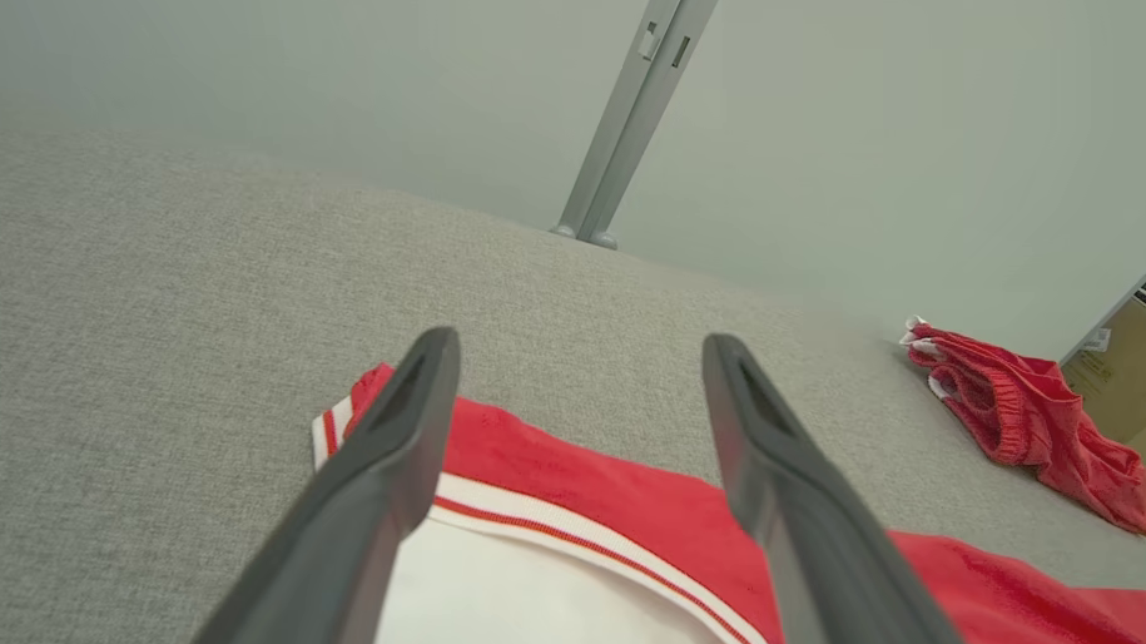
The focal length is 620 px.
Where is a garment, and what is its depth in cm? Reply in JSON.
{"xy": [1005, 391], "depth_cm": 37.3}
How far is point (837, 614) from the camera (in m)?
0.065
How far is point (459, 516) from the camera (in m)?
0.204
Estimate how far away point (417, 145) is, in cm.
64.0
